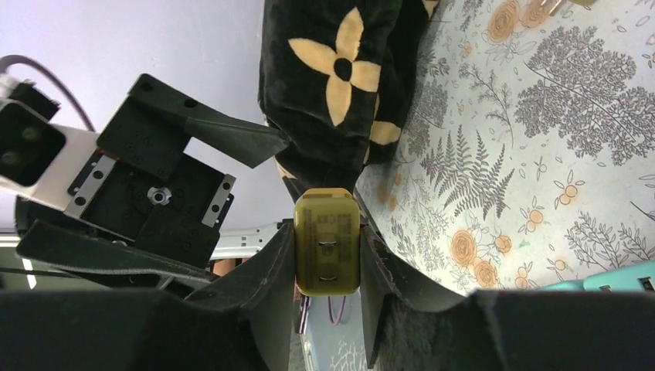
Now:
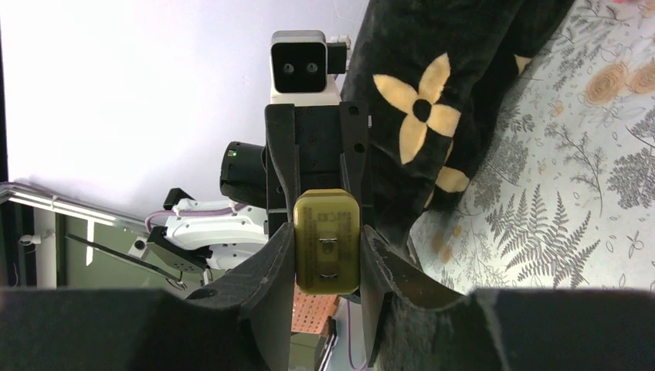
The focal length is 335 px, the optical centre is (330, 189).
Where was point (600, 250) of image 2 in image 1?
[515, 177]
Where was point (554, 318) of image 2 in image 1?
on the gripper
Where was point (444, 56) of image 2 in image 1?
[354, 10]
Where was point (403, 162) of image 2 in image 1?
[335, 124]
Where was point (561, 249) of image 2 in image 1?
[486, 182]
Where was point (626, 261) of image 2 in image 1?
[536, 184]
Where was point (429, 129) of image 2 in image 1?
[353, 87]
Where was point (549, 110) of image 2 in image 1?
[460, 51]
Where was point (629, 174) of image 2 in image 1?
[530, 105]
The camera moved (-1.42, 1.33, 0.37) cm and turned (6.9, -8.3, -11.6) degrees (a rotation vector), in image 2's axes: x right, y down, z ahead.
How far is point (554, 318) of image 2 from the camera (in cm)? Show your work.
Same point in image 1: it moves with the camera, so can't triangulate
Depth ~ 3.1 cm
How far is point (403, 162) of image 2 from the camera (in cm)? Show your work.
Same point in image 1: (335, 124)
Lens distortion: small
Without the rotation = (335, 124) rotated by (-6.9, 8.3, 11.6) degrees = (392, 171)
Disparity in x = 392 - 403 = -11 px
Pixels from centre = 392 - 330 = 62 px
Depth = (focal length * move right - pixels from centre * move ahead) / disparity = (335 * (-1.42) - 62 * 0.37) / (-11) = (-475.7 - 22.94) / (-11) = -498.64 / (-11) = 45.3 cm
